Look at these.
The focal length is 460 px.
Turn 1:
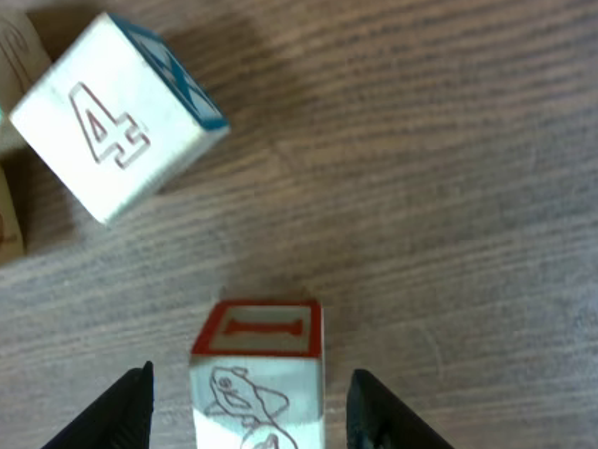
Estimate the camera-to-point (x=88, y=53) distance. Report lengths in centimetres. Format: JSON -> {"estimate_cm": 8.4}
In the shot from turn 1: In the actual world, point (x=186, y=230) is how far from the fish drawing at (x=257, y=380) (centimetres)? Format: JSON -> {"estimate_cm": 4.6}
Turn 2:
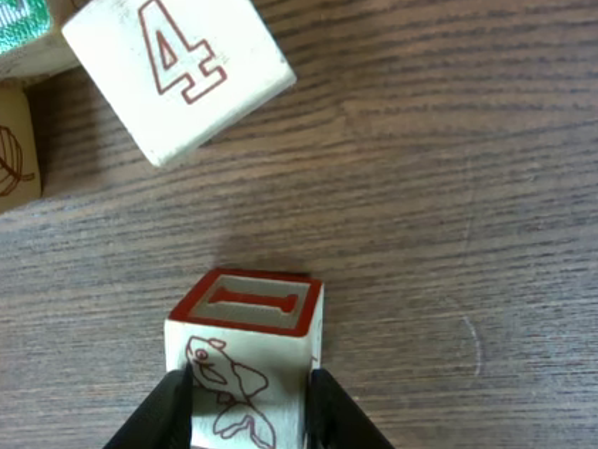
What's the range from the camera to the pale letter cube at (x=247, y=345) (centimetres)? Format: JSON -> {"estimate_cm": 9.1}
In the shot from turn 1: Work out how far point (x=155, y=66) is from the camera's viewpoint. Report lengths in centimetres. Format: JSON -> {"estimate_cm": 8.7}
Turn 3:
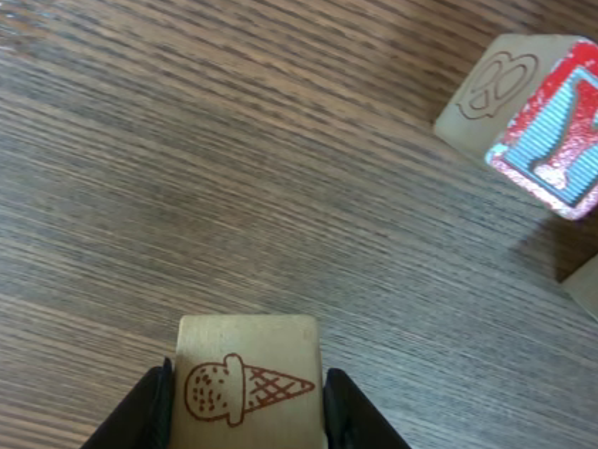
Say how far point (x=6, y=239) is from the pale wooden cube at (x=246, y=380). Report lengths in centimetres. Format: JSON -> {"estimate_cm": 9.3}
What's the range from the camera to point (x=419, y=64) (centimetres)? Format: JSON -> {"estimate_cm": 12.4}
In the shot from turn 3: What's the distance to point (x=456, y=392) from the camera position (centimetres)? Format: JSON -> {"estimate_cm": 17.3}
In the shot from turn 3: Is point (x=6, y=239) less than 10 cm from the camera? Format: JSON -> {"estimate": false}
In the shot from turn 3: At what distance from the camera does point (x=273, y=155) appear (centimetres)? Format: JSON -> {"estimate_cm": 13.0}
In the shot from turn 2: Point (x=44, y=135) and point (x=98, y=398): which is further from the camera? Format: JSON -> {"estimate": "point (x=98, y=398)"}
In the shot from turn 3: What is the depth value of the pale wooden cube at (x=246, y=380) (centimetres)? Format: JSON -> {"estimate_cm": 8.9}
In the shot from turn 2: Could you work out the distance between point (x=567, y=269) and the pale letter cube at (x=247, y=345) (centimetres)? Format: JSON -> {"estimate_cm": 7.9}
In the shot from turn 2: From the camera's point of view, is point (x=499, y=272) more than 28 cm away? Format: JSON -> {"estimate": false}
